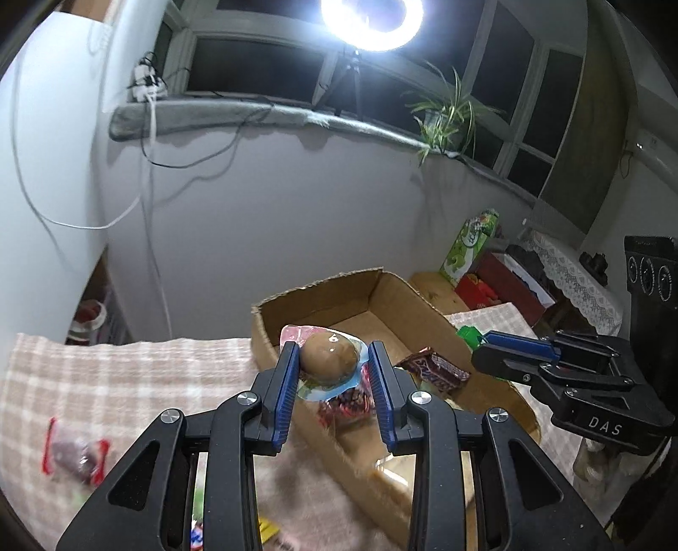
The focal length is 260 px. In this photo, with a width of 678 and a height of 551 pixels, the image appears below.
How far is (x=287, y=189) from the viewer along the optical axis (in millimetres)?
574

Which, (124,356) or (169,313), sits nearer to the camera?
(124,356)

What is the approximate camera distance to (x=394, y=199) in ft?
2.282

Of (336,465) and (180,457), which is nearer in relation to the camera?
(180,457)

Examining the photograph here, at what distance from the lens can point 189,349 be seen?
0.218m

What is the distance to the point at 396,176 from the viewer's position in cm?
65.0

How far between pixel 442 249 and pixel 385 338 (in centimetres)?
74.4

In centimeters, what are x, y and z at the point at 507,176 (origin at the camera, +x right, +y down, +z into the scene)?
(147.1, -89.5, 172.1)

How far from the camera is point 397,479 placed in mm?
140

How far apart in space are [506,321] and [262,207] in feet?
1.882

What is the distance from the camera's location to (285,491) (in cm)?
14.7

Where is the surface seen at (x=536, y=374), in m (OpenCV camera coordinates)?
(0.112, 0.051, 0.105)

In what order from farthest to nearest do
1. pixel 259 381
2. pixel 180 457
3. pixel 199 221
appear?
pixel 199 221 > pixel 259 381 > pixel 180 457

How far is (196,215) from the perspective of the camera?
52.6 centimetres

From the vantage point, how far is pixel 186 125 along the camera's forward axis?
38.8cm

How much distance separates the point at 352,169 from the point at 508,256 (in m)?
0.722

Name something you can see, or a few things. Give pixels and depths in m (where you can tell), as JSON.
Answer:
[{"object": "red-edged pack", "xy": [74, 456]}, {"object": "packaged brown egg", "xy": [329, 358], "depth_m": 0.110}, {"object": "tablecloth", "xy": [106, 373]}]

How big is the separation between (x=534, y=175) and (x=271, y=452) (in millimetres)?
2418
